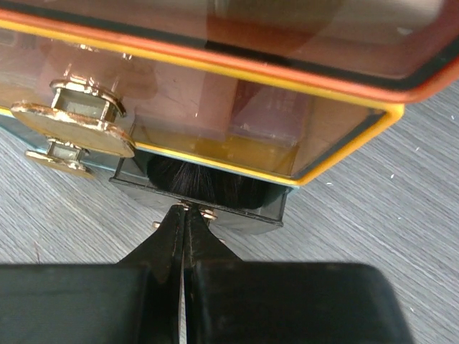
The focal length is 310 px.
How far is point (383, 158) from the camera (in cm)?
20.8
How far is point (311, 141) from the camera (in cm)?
9.1
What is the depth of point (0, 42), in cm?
8.0
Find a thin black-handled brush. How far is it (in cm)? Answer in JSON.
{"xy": [198, 182], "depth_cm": 15.4}
